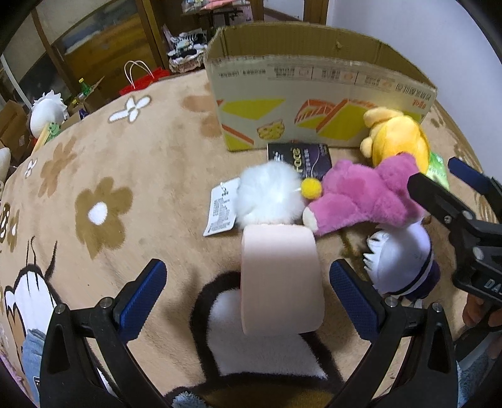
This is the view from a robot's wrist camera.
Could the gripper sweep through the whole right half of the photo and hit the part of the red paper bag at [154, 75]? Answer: No.
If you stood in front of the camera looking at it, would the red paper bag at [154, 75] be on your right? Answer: Yes.
